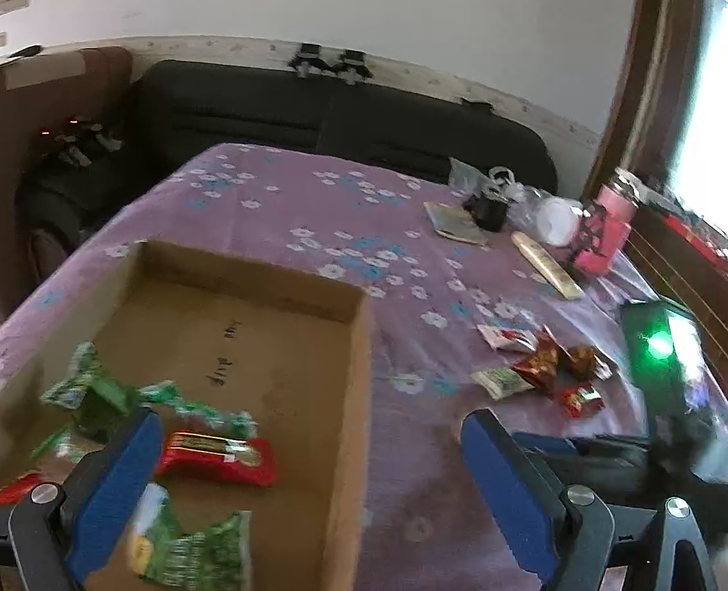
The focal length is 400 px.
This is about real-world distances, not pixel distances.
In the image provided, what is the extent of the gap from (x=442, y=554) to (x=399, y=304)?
243 mm

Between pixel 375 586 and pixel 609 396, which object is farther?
pixel 609 396

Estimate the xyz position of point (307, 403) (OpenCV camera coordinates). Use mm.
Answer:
(-37, 74, 259)

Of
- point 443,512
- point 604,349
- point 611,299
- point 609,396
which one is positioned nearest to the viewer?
point 443,512

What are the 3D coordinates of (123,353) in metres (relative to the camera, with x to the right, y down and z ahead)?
(-0.172, 0.042, 0.243)

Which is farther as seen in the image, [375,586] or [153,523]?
[375,586]

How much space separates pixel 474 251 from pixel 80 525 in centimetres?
54.2

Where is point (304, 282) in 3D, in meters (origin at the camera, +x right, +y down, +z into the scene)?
(-0.049, -0.011, 0.322)

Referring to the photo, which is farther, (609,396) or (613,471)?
(609,396)

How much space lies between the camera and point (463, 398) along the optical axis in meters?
0.304

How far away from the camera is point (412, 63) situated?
150.8cm

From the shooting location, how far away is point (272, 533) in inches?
7.00

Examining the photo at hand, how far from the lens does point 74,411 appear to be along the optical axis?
169 millimetres

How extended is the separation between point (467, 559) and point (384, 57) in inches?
69.41

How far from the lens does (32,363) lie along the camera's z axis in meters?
0.176

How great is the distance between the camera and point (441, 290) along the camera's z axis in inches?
16.75

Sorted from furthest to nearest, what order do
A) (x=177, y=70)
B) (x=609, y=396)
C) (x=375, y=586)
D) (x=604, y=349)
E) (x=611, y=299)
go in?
1. (x=177, y=70)
2. (x=611, y=299)
3. (x=604, y=349)
4. (x=609, y=396)
5. (x=375, y=586)

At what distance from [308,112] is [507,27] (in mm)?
1033

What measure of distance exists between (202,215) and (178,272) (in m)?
0.136

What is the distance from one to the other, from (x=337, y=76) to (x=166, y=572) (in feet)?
5.477

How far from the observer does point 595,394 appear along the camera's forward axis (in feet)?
1.079

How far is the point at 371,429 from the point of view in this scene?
10.19 inches

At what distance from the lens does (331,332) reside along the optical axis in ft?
1.068
